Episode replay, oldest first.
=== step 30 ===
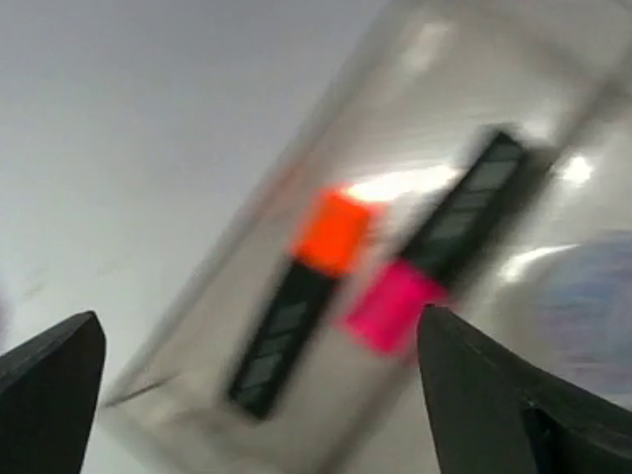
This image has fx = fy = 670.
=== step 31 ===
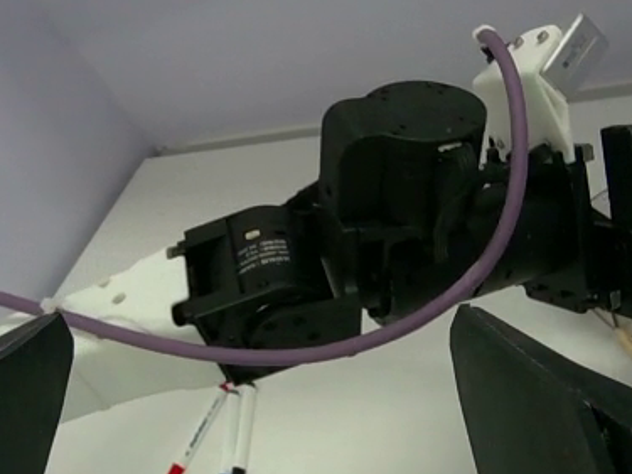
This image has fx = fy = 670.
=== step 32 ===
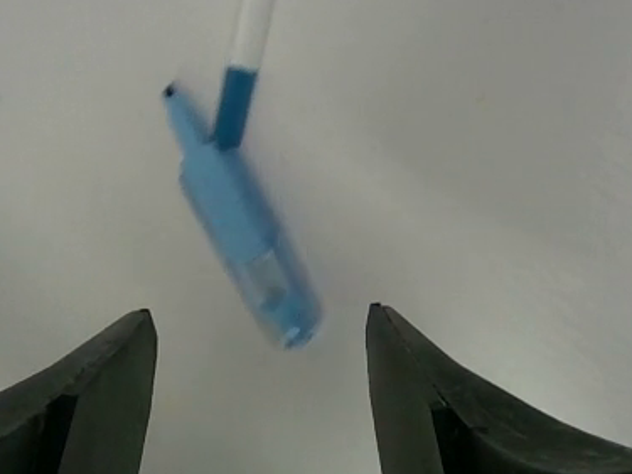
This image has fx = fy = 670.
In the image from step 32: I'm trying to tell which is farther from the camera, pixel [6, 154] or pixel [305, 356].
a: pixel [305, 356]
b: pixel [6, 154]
b
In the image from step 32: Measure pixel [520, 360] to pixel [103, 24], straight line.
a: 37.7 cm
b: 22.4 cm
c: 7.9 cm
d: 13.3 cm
b
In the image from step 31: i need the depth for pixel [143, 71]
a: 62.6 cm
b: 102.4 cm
b
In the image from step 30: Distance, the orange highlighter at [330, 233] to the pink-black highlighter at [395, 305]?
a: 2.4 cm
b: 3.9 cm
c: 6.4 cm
b
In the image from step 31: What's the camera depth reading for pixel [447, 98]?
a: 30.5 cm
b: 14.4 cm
a
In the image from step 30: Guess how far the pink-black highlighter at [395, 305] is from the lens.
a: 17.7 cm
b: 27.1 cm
b
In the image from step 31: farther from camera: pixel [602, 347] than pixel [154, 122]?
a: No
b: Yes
a
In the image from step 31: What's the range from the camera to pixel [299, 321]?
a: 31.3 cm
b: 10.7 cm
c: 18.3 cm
a
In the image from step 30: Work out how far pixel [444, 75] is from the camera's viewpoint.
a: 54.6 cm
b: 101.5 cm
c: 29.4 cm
c
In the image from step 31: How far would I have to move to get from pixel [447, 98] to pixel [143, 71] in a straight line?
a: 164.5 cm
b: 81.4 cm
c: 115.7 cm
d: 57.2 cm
b
